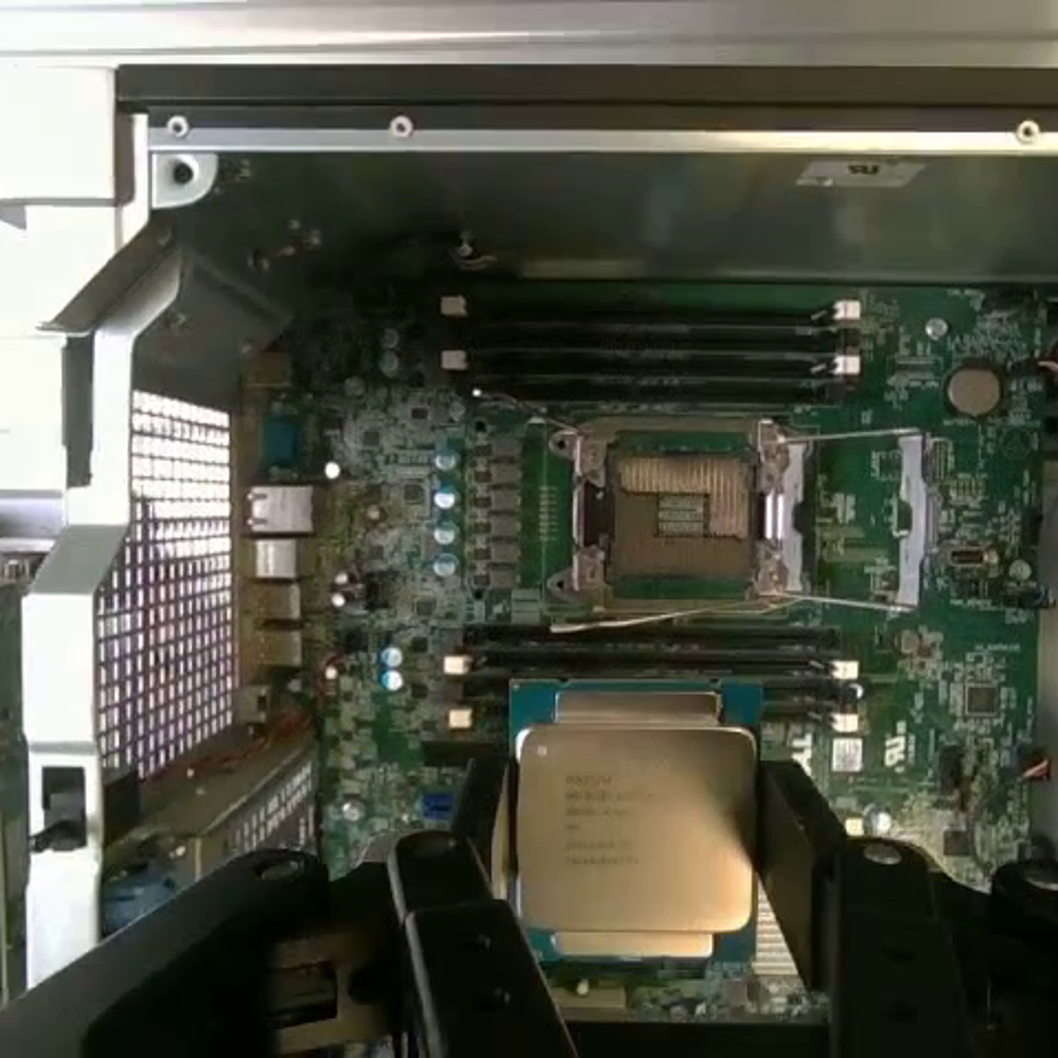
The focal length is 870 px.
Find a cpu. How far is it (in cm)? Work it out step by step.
Location: (635, 832)
Edges: (630, 684), (630, 957)
Size in pixels = 957 − 684 = 273 px
True size ≈ 4.2 cm
Distance = focal length × true size / size in pixels = 870 × 4.2 / 273 = 13.4 cm
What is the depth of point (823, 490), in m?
0.347
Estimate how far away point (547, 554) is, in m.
0.348
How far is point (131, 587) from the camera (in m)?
0.223
